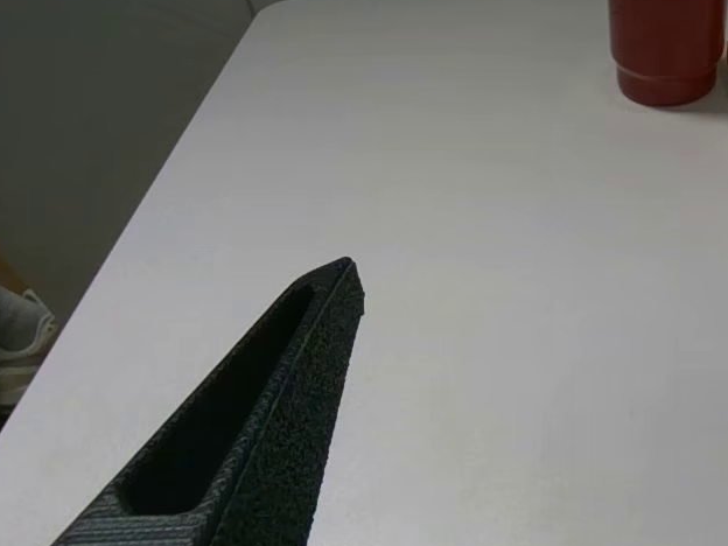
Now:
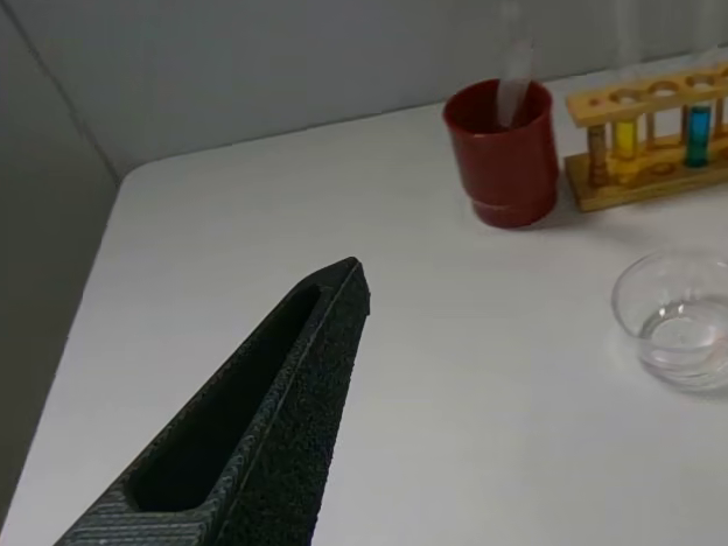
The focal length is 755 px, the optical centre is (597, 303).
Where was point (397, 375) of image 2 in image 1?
[507, 234]
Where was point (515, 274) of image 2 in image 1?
[655, 152]
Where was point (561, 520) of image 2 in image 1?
[673, 419]
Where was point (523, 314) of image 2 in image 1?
[659, 194]
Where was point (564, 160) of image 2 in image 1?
out of view
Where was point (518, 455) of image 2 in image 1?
[632, 340]
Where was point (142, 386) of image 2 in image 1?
[238, 204]
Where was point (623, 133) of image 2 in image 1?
out of view
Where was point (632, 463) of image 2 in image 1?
out of view
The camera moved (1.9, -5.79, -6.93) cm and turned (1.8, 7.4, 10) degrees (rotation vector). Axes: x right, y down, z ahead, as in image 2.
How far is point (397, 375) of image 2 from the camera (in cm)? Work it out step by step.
Match in image 1: (507, 234)
Lens distortion: small
Without the rotation = (507, 234) rotated by (-1.8, -7.4, -10) degrees = (398, 282)
Disparity in y = 282 - 375 = -93 px
Pixels from centre = 282 - 303 = -21 px
Depth = (focal length · move down - pixels from centre · move ahead) / disparity = (755 · (-5.79) - (-21) · (-6.93)) / (-93) = (-4371.45 - 145.53) / (-93) = -4516.98 / (-93) = 48.6 cm
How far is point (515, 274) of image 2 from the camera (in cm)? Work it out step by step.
Match in image 1: (655, 152)
Lens distortion: small
Without the rotation = (655, 152) rotated by (-1.8, -7.4, -10) degrees = (533, 177)
Disparity in y = 177 - 274 = -97 px
Pixels from centre = 177 - 303 = -126 px
Depth = (focal length · move down - pixels from centre · move ahead) / disparity = (755 · (-5.79) - (-126) · (-6.93)) / (-97) = (-4371.45 - 873.18) / (-97) = -5244.63 / (-97) = 54.1 cm
